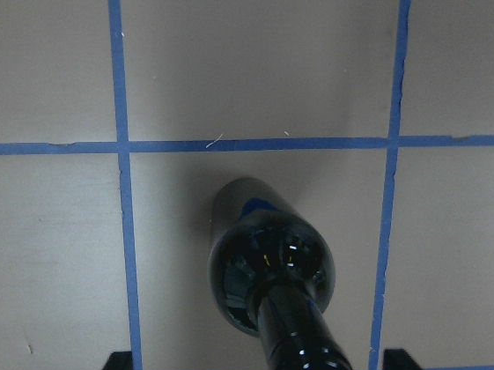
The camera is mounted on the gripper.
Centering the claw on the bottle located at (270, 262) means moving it 1 centimetre to the right and 3 centimetres up.
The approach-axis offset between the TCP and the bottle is 5 centimetres.
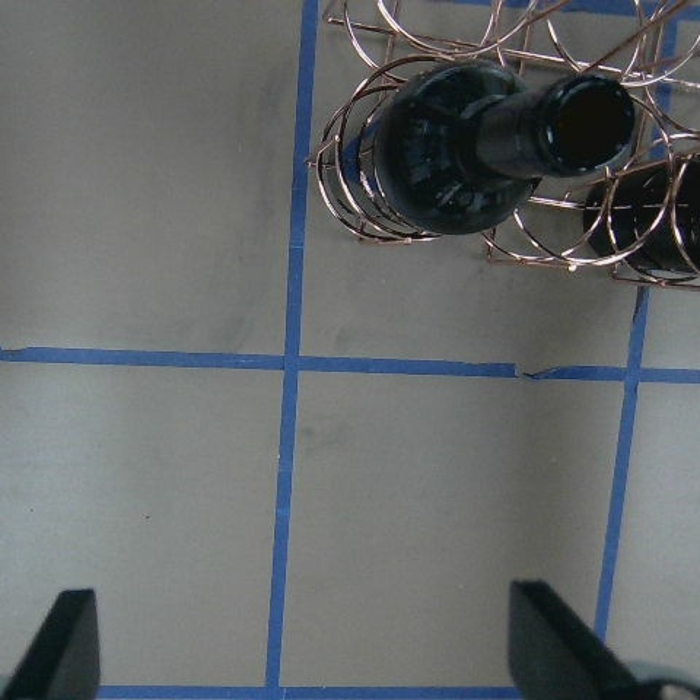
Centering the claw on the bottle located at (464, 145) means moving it 7 centimetres to the right and 13 centimetres up.
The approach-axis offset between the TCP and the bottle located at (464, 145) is 10 centimetres.
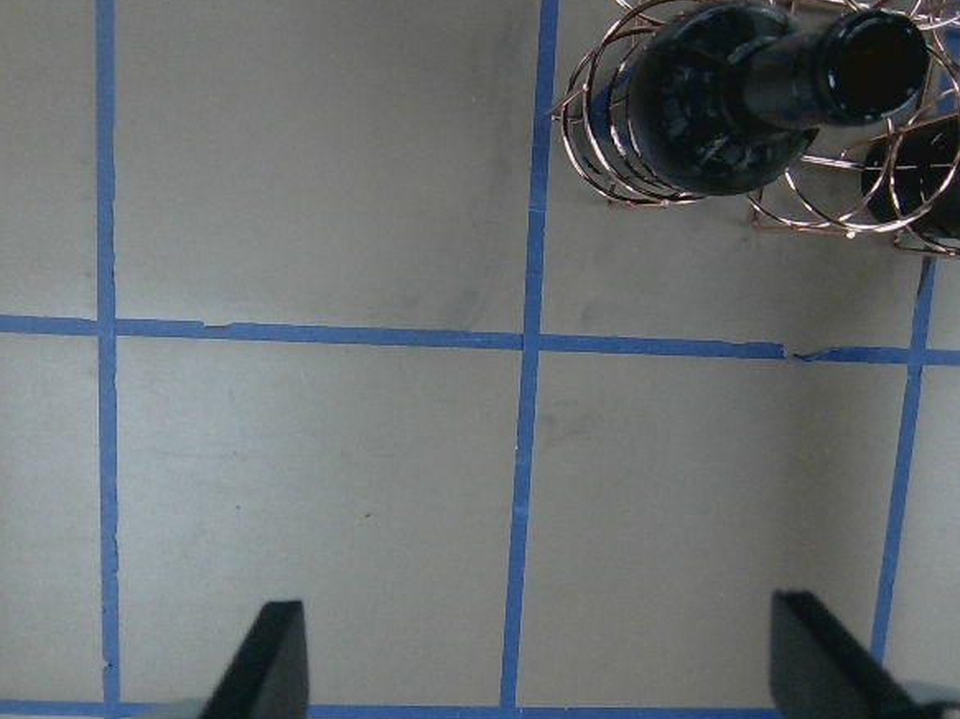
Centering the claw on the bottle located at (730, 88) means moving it 7 centimetres to the right and 13 centimetres up.
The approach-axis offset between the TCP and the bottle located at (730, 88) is 10 centimetres.
